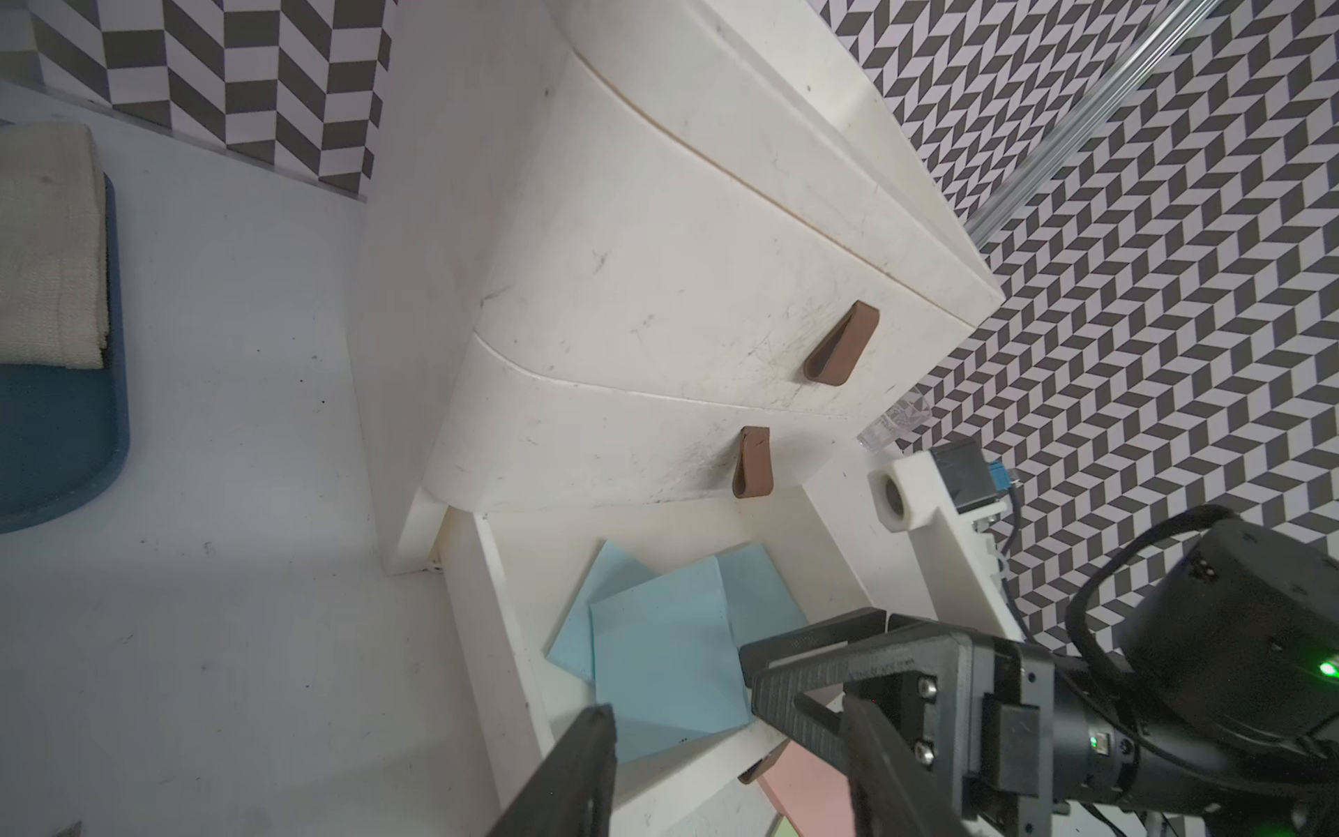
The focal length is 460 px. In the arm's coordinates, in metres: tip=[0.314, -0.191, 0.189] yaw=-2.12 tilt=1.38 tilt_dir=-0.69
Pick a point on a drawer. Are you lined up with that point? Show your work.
Drawer: at (662, 286)
Going straight down, the gripper lands: below the image
Offset right in the image ≈ -0.036 m
Offset up in the image ≈ 0.100 m
Image right, in the arm's axes = (cos(yaw), sin(yaw)) = (cos(-2.12), sin(-2.12)) = (-0.522, -0.853)
Image up, in the arm's axes = (-sin(yaw), cos(yaw)) = (0.853, -0.522)
Move = offset right · image right + offset up · image up = -0.036 · (-0.522, -0.853) + 0.100 · (0.853, -0.522) = (0.104, -0.021) m
Goal = tip + move = (0.314, -0.191) + (0.104, -0.021) = (0.418, -0.212) m
Length of the move = √(0.104² + (-0.021)²) = 0.106 m
Lined up (within 0.02 m)? 0.106 ≥ 0.02, so no
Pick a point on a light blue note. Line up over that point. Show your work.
Light blue note: at (616, 570)
Going straight down, the gripper lands: below the image
Offset right in the image ≈ 0.037 m
Offset up in the image ≈ 0.145 m
Image right, in the arm's axes = (cos(yaw), sin(yaw)) = (cos(-2.12), sin(-2.12)) = (-0.522, -0.853)
Image up, in the arm's axes = (-sin(yaw), cos(yaw)) = (0.853, -0.522)
Move = offset right · image right + offset up · image up = 0.037 · (-0.522, -0.853) + 0.145 · (0.853, -0.522) = (0.104, -0.107) m
Goal = tip + move = (0.314, -0.191) + (0.104, -0.107) = (0.418, -0.298) m
Length of the move = √(0.104² + (-0.107)²) = 0.149 m
Lined up to begin with (within 0.02 m)? 0.149 ≥ 0.02, so no
